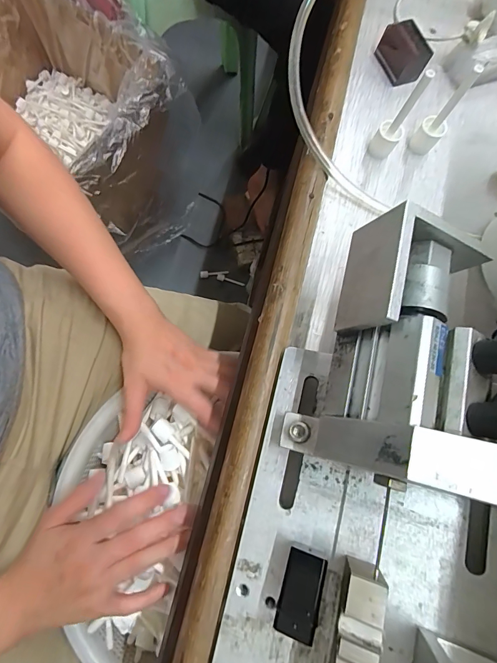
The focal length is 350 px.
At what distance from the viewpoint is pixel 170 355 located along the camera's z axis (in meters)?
0.339

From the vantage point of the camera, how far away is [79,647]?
1.040 feet

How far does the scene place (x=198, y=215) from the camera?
1.069 metres

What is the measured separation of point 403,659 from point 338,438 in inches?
4.27

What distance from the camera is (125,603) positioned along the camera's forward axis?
0.854 feet

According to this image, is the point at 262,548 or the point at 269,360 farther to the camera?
the point at 269,360

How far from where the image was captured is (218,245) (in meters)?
1.029

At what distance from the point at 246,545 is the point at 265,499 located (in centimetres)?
2.7

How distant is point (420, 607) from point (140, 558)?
19.8 cm

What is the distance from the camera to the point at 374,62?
328mm

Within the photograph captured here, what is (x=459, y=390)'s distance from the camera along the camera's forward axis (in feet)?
0.500

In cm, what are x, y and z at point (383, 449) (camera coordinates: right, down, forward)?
(5.2, 4.7, 14.7)

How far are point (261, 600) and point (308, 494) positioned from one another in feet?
0.196

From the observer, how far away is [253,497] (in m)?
0.205

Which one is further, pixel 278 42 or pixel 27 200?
pixel 278 42

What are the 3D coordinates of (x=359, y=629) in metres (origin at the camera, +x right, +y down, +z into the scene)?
(0.046, 0.128, 0.154)

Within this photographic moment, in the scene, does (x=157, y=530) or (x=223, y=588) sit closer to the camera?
(x=223, y=588)

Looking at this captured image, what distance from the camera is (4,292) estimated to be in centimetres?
31.6

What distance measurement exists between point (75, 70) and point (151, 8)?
0.212 metres

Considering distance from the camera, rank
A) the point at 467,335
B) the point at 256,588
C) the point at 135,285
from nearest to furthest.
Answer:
the point at 467,335 → the point at 256,588 → the point at 135,285

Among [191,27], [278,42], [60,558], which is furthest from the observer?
[191,27]

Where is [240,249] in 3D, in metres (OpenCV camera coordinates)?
(-0.031, -0.231, 1.013)

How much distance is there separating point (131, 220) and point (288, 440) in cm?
56.4
